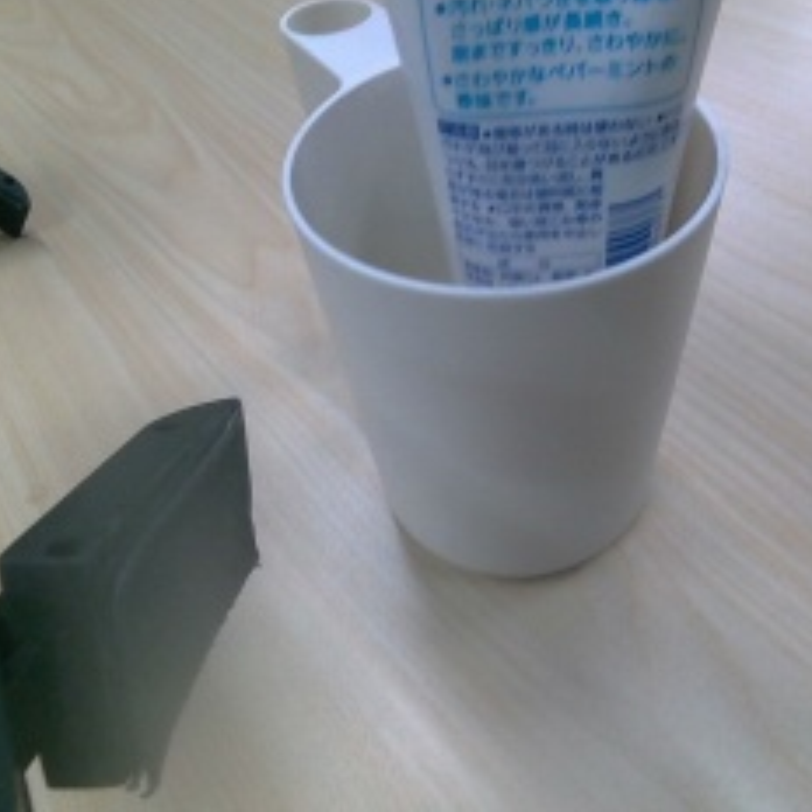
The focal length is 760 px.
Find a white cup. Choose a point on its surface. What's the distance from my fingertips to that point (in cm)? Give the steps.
Where the fingertips would meet: pixel (534, 449), depth ≈ 11.2 cm
White cup: pixel (509, 379), depth ≈ 13.0 cm
Ahead = object depth − fingertip depth = 13.0 − 11.2 = 1.8 cm
Right of the fingertips ≈ -0.3 cm
Down from the fingertips ≈ -1.1 cm
Total distance = √(ahead² + right² + down²) = √(1.8² + (-0.3)² + (-1.1)²) = 2.1 cm
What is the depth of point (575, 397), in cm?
13.7
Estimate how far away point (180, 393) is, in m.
0.235
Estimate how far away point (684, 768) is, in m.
0.155
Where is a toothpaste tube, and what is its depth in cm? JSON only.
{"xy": [551, 57], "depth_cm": 11.1}
